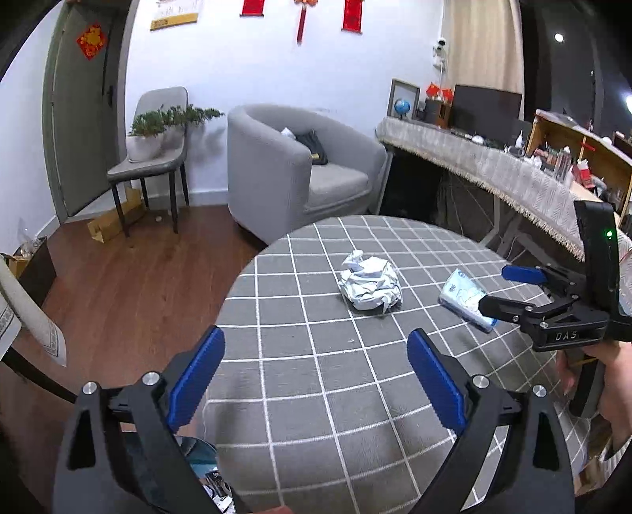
nearest pick (the point at x=397, y=204, the point at x=411, y=361)	The point at x=411, y=361
the point at x=217, y=426 camera distance	11.9 cm
the point at x=411, y=361–the point at x=220, y=385 distance	12.4 cm
camera range to the point at x=220, y=385	14.4 cm
